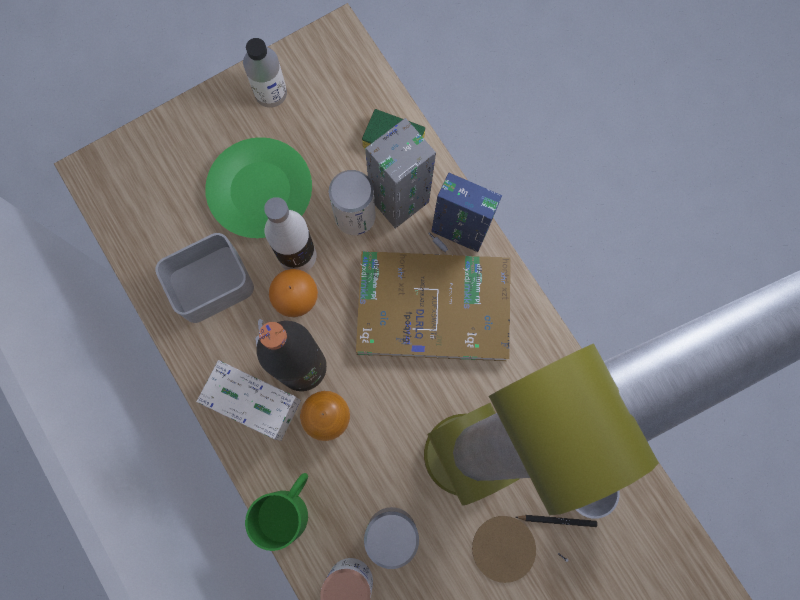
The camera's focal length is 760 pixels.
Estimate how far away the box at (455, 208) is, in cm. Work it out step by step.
Physical span ≈ 8.1 cm
Edges: (437, 201), (489, 223)
Span in the image = √((489 - 437)² + (223 - 201)²) = 56 px
Depth = focal length × physical span / span in the image = 760 × 8.1 / 56 = 109.9 cm
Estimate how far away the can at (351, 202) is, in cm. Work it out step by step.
Physical span ≈ 6.4 cm
Edges: (331, 204), (374, 201)
Span in the image = √((374 - 331)² + (204 - 201)²) = 43 px
Depth = focal length × physical span / span in the image = 760 × 6.4 / 43 = 113.1 cm
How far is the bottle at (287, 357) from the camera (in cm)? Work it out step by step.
Physical span ≈ 7.1 cm
Edges: (271, 374), (310, 335)
Span in the image = √((310 - 271)² + (374 - 335)²) = 55 px
Depth = focal length × physical span / span in the image = 760 × 7.1 / 55 = 98.1 cm
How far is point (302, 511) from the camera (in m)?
1.065
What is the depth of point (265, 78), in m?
1.166
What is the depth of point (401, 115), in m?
1.259
